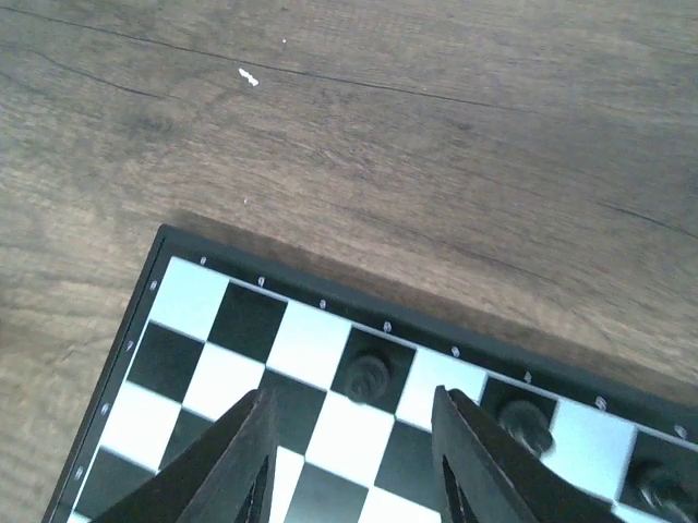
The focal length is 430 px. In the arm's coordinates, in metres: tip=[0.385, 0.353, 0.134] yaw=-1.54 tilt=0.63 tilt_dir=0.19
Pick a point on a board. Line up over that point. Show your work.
Board: at (221, 324)
Spot straight below the gripper: (378, 378)
Offset right in the picture ≈ -0.074 m
Offset up in the picture ≈ 0.024 m
Picture right, in the arm's axes = (cos(yaw), sin(yaw)) = (cos(-1.54), sin(-1.54)) = (0.031, -1.000)
Picture up, in the arm's axes = (-sin(yaw), cos(yaw)) = (1.000, 0.031)
Move = offset right * picture right + offset up * picture up = -0.074 * (0.031, -1.000) + 0.024 * (1.000, 0.031) = (0.022, 0.075) m
Target = tip + move = (0.385, 0.353) + (0.022, 0.075) = (0.407, 0.428) m
Distance to move = sqrt(0.022^2 + 0.075^2) = 0.078 m
Already lined up (within 0.02 m)? 0.078 >= 0.02, so no
